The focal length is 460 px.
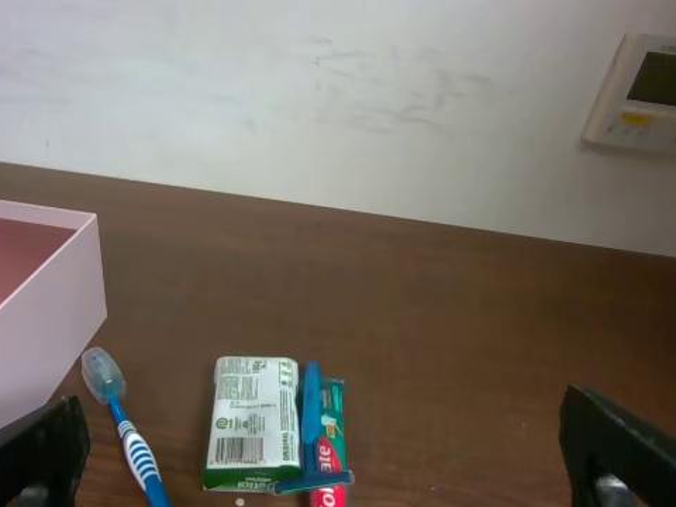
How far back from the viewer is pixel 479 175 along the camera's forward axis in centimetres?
61.4

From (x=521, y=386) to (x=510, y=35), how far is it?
39.0 centimetres

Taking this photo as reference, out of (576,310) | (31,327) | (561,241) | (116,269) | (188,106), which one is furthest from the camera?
(561,241)

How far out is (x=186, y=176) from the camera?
606 millimetres

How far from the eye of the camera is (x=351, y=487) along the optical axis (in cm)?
27.0

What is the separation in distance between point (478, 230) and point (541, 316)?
0.197 meters

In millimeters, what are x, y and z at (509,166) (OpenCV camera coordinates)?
(221, -113, 609)

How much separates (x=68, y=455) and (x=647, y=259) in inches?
29.37

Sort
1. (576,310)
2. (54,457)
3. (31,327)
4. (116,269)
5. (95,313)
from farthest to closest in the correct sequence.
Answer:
(576,310) > (116,269) > (95,313) > (31,327) > (54,457)

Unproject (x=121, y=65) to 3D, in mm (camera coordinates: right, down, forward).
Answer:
(-263, -229, 535)

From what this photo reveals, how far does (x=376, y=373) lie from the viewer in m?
0.358

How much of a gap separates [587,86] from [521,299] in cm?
27.3

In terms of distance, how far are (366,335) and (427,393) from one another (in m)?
0.073

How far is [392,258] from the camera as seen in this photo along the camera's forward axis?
0.533 metres

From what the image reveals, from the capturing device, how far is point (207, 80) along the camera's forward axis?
21.51 inches

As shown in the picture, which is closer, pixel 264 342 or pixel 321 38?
pixel 264 342

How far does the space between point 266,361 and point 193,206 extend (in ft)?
1.056

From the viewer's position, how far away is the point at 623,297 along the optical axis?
542 mm

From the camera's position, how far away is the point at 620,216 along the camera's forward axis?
0.647m

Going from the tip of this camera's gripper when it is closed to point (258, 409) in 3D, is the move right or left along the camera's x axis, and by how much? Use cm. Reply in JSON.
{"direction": "left", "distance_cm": 4.0}

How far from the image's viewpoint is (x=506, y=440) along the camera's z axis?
0.324m

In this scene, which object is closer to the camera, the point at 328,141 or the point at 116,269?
the point at 116,269

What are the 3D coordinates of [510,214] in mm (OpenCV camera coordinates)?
(235, -53, 644)

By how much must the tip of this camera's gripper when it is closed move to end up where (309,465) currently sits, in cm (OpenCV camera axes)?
(-0.9, 8.0, 15.2)

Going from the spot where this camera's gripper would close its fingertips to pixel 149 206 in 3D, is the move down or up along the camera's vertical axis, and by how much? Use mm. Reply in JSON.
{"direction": "up", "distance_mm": 92}

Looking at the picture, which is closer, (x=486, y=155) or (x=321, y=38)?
(x=321, y=38)

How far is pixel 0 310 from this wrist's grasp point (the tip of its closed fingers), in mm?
204
